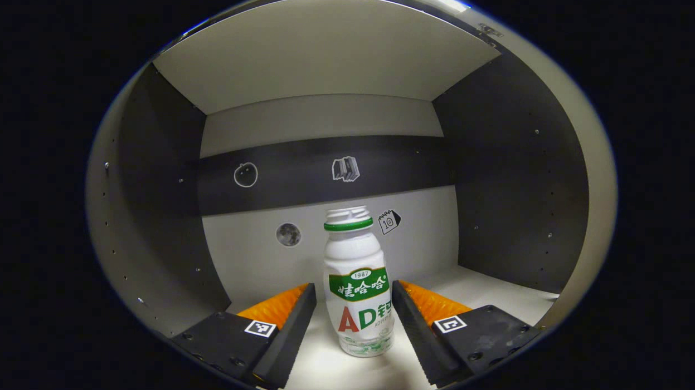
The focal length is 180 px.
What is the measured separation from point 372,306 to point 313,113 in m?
0.325

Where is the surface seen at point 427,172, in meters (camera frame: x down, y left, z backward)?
(-0.049, -0.150, -0.308)

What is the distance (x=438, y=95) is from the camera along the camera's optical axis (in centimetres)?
30.1

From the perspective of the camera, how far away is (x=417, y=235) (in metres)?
0.299

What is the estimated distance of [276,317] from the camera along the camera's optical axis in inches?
3.34

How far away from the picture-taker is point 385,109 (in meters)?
0.306

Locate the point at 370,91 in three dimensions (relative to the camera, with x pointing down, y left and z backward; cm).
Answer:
(-23.3, -4.4, -29.6)

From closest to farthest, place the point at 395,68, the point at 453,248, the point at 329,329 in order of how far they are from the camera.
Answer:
the point at 329,329 < the point at 395,68 < the point at 453,248

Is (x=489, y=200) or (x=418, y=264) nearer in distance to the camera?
(x=489, y=200)

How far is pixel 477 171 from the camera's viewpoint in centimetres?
25.3

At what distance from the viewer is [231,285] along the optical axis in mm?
237

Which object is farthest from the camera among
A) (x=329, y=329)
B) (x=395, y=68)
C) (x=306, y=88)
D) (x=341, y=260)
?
(x=306, y=88)

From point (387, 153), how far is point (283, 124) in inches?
7.47

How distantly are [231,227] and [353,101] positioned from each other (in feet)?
1.105

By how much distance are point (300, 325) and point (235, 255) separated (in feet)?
0.727

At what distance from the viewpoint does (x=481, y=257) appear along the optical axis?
0.821 feet

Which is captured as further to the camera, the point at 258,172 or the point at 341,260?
the point at 258,172

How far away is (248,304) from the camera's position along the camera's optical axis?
239 mm

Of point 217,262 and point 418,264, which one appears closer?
point 217,262

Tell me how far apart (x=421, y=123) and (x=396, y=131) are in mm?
69

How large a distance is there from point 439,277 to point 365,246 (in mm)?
290

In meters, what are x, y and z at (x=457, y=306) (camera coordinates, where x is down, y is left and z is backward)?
(0.085, -0.074, -0.080)

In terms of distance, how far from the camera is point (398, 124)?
12.09 inches
